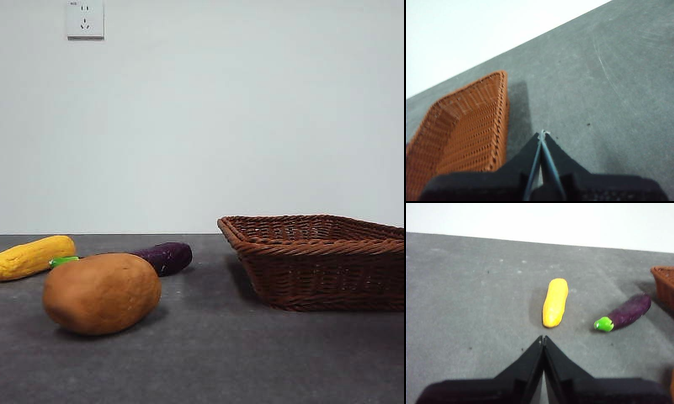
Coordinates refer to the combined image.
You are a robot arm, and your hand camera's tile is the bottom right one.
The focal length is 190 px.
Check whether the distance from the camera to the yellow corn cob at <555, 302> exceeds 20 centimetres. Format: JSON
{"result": true}
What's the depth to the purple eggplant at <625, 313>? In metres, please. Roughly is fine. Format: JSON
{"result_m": 0.34}
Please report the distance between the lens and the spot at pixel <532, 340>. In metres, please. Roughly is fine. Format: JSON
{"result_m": 0.29}
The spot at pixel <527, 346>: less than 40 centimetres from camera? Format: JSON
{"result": true}
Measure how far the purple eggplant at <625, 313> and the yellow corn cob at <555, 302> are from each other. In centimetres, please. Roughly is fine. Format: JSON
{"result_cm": 13}
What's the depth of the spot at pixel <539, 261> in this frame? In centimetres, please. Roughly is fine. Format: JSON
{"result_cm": 57}
